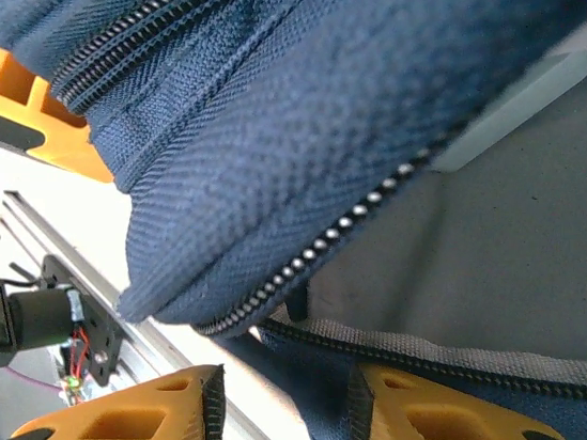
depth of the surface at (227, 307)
6.1 cm
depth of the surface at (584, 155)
15.2 cm
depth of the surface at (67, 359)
48.2 cm
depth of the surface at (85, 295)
45.2 cm
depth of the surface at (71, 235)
50.1 cm
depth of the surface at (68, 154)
10.1 cm
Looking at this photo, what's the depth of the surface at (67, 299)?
45.0 cm
